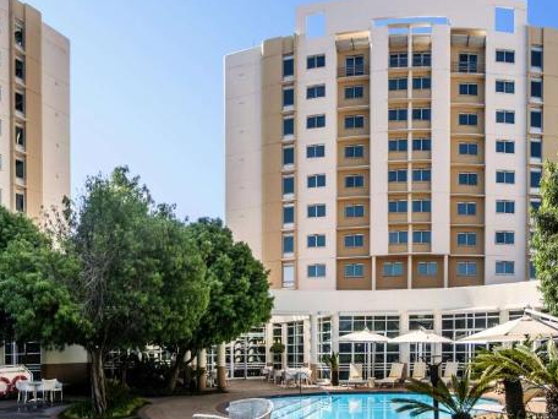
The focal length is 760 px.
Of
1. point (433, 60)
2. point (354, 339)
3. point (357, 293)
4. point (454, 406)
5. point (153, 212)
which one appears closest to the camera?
point (454, 406)

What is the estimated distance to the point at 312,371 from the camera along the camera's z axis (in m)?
31.4

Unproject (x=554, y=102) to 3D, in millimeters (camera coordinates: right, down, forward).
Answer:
(18882, -7327, 51460)

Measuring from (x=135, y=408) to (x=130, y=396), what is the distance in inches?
79.6

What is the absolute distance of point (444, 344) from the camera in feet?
122

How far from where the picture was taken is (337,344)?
1490 inches

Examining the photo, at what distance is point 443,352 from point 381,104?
66.6 ft

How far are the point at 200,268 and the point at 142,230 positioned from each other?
2.65 metres

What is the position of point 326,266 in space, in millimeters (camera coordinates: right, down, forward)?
(3283, 3921, 52760)

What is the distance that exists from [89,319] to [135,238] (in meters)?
2.40

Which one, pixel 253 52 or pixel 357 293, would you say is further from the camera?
pixel 253 52

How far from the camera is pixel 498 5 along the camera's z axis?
51831 millimetres

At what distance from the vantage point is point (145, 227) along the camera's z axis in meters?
20.7

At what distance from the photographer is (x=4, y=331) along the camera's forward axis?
87.9ft

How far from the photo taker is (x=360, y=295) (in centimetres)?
3681

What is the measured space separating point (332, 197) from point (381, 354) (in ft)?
52.6

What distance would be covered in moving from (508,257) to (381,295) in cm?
1810

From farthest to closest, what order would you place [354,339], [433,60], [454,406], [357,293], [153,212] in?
[433,60] → [357,293] → [354,339] → [153,212] → [454,406]

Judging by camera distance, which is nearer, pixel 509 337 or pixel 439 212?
pixel 509 337

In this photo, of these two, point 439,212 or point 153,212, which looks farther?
point 439,212

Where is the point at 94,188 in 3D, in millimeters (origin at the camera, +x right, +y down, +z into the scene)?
(-4988, -588, 20694)

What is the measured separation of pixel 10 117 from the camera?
50.8 meters

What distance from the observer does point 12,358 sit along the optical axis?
1227 inches
